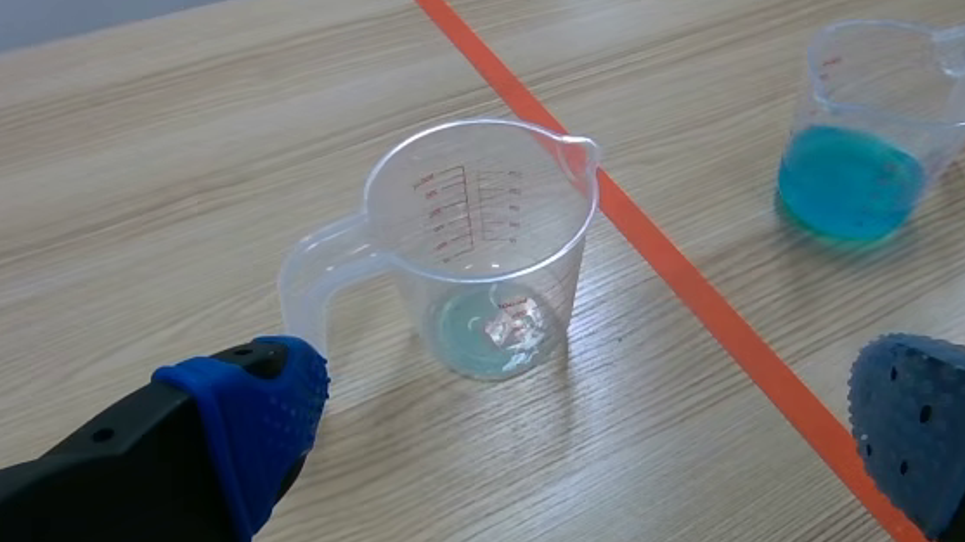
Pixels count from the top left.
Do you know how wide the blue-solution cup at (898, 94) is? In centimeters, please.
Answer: 7.6 cm.
